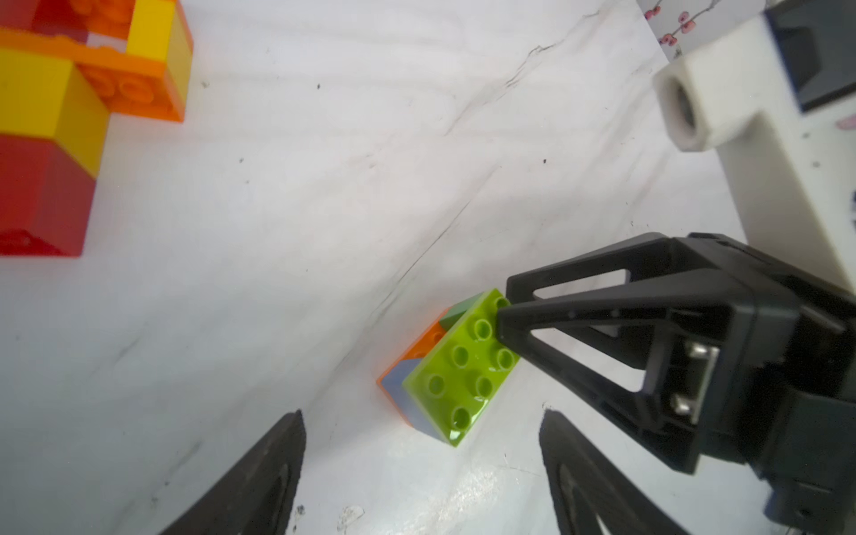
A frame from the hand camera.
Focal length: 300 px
Question: Suppose you tipped the photo onto its side so its top edge faced right. Which of the yellow brick located at 153,19 or the lime green lego brick located at 456,380 would sit nearer the right edge?
A. the yellow brick B. the lime green lego brick
Answer: A.

Question: Loading items starting from the right side of the image, is the lime green lego brick located at 456,380 loaded before or after the yellow brick located at 153,19?
A. before B. after
Answer: A.

Question: Which object has less sideways clearance from the picture's left border, the yellow brick located at 153,19 or the lime green lego brick located at 456,380?
A. the lime green lego brick B. the yellow brick
Answer: B.

Question: Working up from the photo's lower edge, would the yellow brick located at 153,19 be met later than the lime green lego brick located at 456,380?
A. no B. yes
Answer: B.

